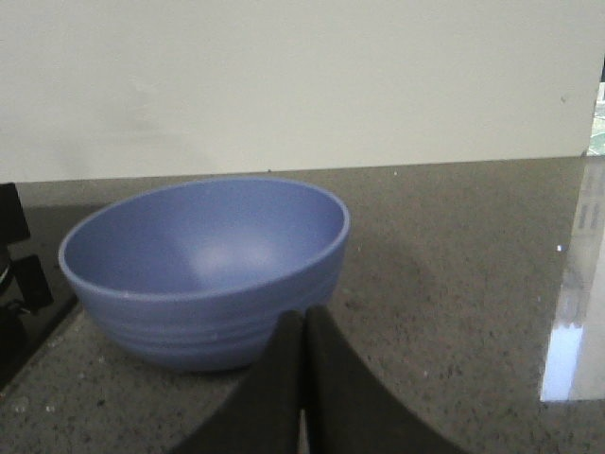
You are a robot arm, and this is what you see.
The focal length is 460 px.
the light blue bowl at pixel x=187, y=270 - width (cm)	12.0
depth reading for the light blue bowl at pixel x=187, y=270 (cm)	30.4
